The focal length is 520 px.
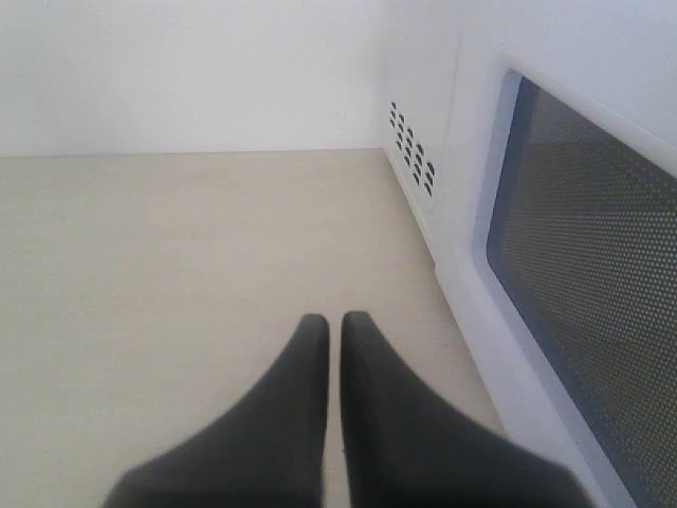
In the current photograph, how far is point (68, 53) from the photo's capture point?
0.501 meters

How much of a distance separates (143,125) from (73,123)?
0.225ft

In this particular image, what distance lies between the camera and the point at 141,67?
1.691 ft

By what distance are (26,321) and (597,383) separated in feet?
1.179

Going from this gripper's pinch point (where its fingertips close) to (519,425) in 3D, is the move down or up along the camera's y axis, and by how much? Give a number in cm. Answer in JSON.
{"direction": "down", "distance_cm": 7.4}

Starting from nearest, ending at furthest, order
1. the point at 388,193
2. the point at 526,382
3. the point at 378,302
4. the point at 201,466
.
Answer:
1. the point at 201,466
2. the point at 526,382
3. the point at 378,302
4. the point at 388,193

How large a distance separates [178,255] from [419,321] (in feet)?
0.674

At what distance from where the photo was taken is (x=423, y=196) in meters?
0.440

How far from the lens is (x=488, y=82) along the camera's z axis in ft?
0.971

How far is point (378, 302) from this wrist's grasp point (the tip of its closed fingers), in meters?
0.274

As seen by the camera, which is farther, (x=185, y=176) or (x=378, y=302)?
(x=185, y=176)

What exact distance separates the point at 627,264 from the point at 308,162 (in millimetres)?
408

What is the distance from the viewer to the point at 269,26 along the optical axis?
1.661 ft

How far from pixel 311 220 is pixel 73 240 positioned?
0.205 metres

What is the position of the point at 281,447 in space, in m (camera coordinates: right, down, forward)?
(-0.007, 0.026, 0.062)

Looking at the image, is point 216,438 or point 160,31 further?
point 160,31

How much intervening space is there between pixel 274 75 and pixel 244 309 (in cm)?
26.5

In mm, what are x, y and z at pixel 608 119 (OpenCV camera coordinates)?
(101, -41, 195)

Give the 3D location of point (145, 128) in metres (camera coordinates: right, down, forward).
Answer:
(-0.202, -0.108, 0.552)

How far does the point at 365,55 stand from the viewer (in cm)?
53.2

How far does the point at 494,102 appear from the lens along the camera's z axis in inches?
11.40

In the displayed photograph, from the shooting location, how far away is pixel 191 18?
494 mm

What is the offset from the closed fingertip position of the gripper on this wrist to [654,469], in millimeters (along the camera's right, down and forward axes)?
(123, 62, 86)

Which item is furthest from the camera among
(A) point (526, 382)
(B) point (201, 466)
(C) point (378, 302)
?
(C) point (378, 302)

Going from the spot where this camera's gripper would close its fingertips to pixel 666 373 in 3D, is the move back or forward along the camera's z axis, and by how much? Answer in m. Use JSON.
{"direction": "forward", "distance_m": 0.075}

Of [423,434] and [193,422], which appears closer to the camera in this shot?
[423,434]

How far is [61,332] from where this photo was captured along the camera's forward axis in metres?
0.360
